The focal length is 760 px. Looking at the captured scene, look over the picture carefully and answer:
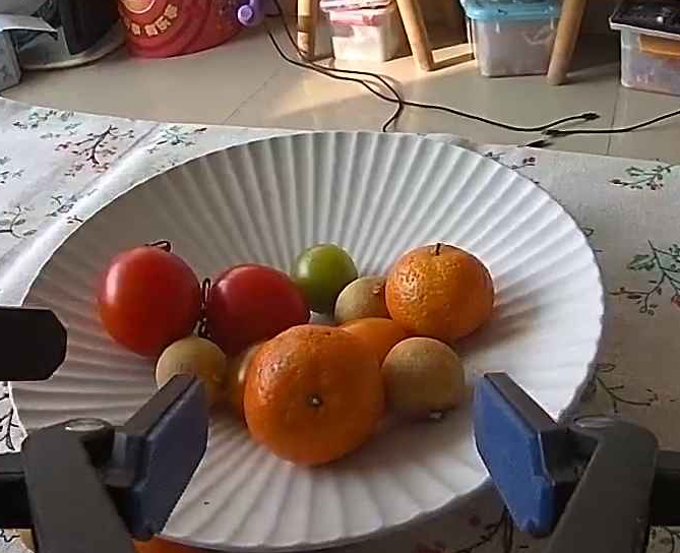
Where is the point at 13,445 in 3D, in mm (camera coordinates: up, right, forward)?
(-68, -126, 271)

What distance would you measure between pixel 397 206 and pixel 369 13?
38.80 inches

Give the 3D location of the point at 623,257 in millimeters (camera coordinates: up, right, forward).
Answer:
(7, 123, 312)

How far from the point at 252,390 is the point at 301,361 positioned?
18 millimetres

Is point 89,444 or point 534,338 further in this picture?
point 534,338

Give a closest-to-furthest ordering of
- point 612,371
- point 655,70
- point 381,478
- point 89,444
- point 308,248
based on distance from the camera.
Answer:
point 89,444 < point 381,478 < point 612,371 < point 308,248 < point 655,70

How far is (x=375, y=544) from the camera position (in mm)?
222

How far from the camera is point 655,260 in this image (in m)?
0.308

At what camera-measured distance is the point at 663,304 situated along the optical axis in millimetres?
289

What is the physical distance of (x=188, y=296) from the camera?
0.863 ft

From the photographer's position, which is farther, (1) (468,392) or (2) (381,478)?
(1) (468,392)

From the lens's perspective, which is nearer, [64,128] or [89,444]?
[89,444]

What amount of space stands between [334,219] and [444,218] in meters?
0.048

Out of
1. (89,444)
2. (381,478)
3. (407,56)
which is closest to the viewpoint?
(89,444)

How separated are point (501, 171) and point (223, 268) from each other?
0.122 m

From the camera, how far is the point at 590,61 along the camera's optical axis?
115.9 cm

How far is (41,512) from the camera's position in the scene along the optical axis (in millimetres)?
73

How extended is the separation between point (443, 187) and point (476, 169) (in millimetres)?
16

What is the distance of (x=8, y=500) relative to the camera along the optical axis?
8.4 centimetres

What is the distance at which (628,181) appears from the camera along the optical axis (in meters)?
0.351

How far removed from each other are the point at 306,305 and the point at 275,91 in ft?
3.305

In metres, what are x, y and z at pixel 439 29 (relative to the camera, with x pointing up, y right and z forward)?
(0.420, 0.171, 1.241)

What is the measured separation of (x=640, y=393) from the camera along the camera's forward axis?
25.5 centimetres
